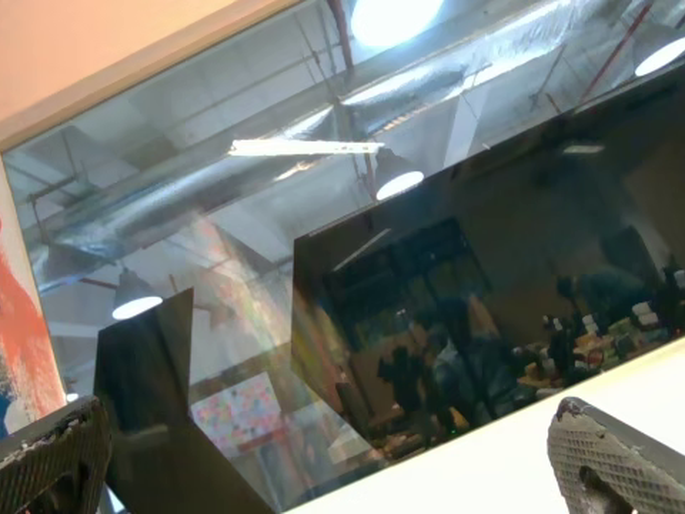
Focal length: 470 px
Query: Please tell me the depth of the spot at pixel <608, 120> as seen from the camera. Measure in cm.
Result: I'd say 82.6 cm.
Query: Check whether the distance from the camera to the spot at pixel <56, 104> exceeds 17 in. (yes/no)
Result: yes
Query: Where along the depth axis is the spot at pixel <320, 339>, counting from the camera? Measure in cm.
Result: 81.5 cm.
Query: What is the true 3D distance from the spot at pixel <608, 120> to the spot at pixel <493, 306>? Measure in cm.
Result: Around 38.9 cm, point to point.
